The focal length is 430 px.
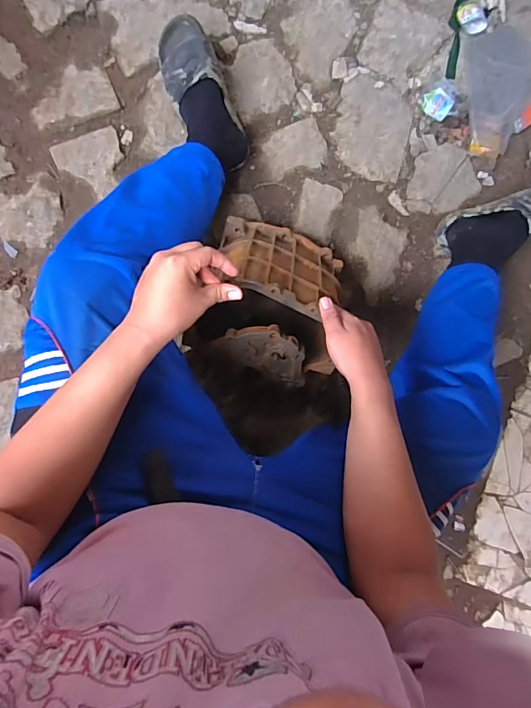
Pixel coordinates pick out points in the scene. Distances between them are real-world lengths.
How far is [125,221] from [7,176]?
0.460 m

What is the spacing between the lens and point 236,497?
1.763 ft

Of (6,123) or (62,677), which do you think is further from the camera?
(6,123)

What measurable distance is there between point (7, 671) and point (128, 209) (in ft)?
1.970

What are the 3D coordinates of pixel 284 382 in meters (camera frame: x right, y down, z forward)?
(0.034, 0.052, 0.792)

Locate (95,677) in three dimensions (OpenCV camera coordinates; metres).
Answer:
(-0.090, 0.172, 0.229)

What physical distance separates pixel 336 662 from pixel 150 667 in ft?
0.424

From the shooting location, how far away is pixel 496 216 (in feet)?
3.014

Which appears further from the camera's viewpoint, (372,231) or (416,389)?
(372,231)

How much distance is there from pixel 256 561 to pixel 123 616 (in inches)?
5.49

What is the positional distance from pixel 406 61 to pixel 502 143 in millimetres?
296

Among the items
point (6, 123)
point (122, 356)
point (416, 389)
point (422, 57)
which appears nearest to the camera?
point (122, 356)

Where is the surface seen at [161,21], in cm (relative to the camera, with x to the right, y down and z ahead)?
(-22.9, -73.2, 94.9)

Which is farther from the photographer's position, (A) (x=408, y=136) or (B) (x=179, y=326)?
(A) (x=408, y=136)

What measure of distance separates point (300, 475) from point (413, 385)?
0.291 metres

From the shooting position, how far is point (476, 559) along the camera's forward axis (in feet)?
3.168

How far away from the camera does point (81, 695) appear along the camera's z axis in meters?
0.217

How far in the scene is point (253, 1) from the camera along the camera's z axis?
0.984m

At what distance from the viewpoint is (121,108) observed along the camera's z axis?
0.939m

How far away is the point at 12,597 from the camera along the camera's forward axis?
304 millimetres

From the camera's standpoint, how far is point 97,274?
0.567m

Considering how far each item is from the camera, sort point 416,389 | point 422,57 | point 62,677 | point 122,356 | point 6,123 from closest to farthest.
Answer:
point 62,677
point 122,356
point 416,389
point 6,123
point 422,57

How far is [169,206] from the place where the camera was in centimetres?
69.1
